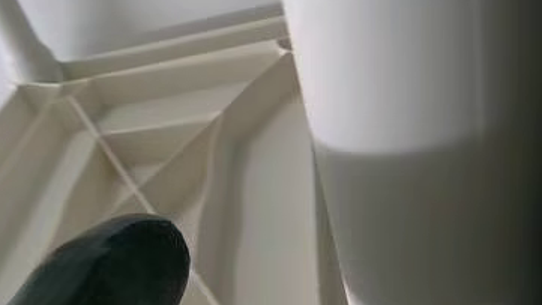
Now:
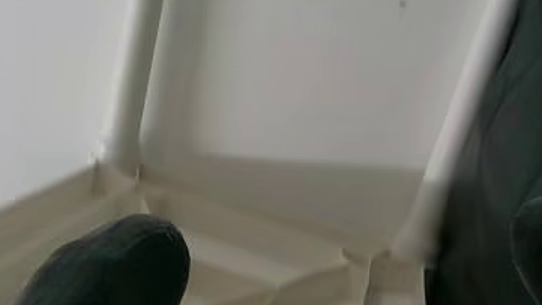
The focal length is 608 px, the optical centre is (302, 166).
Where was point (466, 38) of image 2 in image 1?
out of view
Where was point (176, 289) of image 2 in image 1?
on the gripper
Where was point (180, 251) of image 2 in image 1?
on the gripper
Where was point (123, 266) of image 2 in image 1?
on the gripper
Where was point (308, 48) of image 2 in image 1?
out of view
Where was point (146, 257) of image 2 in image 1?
on the gripper
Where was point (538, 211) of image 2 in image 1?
on the gripper
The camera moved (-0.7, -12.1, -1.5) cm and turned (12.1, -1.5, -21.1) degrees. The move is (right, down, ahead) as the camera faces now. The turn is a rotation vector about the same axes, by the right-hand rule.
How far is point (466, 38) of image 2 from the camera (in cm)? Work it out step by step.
Same point in image 1: out of view, so can't triangulate
Depth by eye ≈ 56.4 cm
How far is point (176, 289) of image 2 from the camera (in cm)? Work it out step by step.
Same point in image 1: it moves with the camera, so can't triangulate
Depth by eye ≈ 9.8 cm
